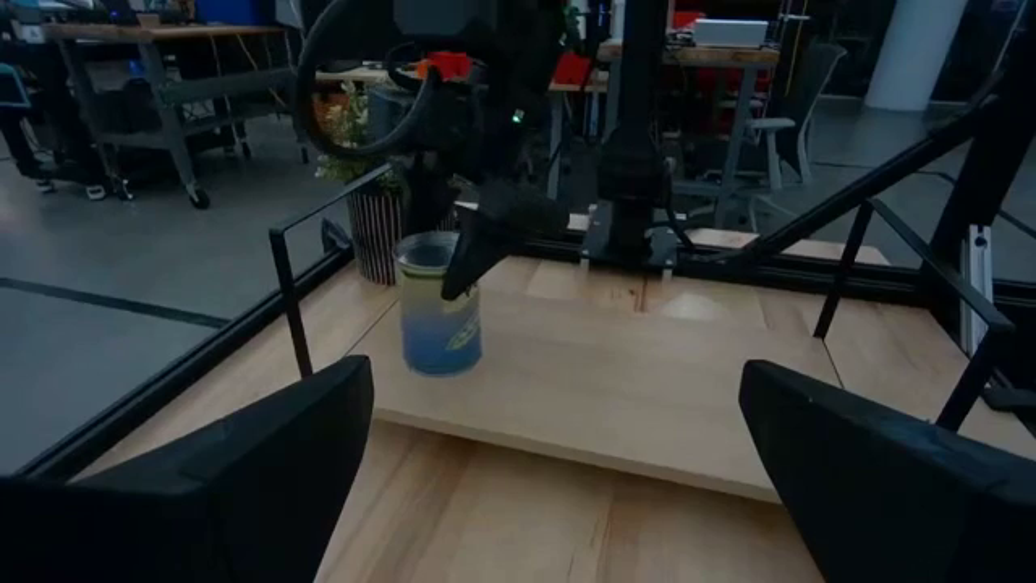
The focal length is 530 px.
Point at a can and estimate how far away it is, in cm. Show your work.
Location: (441, 324)
Edges: (433, 231), (445, 375)
Size in pixels = sqrt((445 - 433)**2 + (375 - 231)**2) = 144 px
Real size ~ 11.4 cm
Depth = focal length * real size / size in pixels = 530 * 11.4 / 144 = 42.0 cm
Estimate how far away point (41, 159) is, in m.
3.58
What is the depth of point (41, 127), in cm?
340.1
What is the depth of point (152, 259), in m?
2.69
